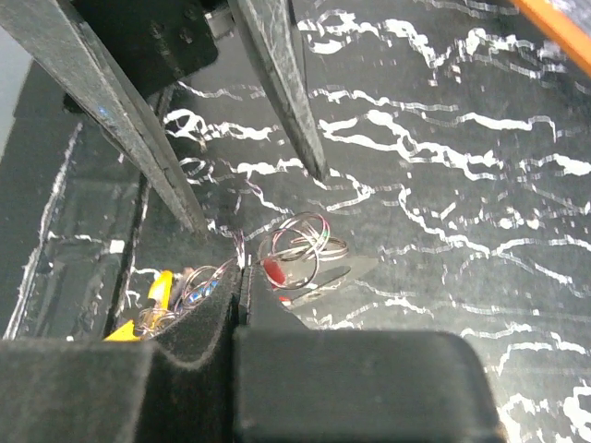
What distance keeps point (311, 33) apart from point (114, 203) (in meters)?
0.239

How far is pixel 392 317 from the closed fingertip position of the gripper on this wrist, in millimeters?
174

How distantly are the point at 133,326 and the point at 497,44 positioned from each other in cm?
40.3

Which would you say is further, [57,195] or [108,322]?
[57,195]

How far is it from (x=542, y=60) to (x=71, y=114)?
1.403ft

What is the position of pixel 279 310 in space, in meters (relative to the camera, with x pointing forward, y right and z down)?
(0.097, -0.004, 0.022)

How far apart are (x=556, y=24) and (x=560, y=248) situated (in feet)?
0.660

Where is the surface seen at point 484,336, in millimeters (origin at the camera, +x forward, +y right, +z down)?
(290, 132, 81)

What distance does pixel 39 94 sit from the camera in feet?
1.106

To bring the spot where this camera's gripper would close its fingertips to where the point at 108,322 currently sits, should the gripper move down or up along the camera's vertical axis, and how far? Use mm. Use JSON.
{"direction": "down", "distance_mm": 54}

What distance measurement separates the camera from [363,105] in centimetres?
35.5

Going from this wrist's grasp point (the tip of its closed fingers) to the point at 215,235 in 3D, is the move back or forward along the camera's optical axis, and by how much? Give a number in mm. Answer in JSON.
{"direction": "forward", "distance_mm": 154}

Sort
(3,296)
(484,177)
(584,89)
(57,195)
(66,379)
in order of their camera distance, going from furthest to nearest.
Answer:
(584,89) → (484,177) → (57,195) → (3,296) → (66,379)

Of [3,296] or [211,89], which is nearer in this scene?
[3,296]

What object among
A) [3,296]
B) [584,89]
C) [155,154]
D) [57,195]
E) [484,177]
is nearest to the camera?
[155,154]

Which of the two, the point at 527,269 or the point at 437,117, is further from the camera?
the point at 437,117

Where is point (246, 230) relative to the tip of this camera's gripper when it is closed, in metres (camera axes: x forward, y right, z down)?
(0.158, -0.019, -0.012)

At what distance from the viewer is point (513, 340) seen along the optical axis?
0.954 ft

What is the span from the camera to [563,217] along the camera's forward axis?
32.8 centimetres

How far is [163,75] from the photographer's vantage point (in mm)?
166

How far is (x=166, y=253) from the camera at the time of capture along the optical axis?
0.295 meters

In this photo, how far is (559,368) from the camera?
0.938ft

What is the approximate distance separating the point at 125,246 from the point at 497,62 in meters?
0.366

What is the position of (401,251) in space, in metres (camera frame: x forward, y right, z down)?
(0.308, 0.079, 0.023)

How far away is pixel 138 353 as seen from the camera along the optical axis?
0.036 meters

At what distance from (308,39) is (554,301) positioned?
0.299m

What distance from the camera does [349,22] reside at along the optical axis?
1.275 feet
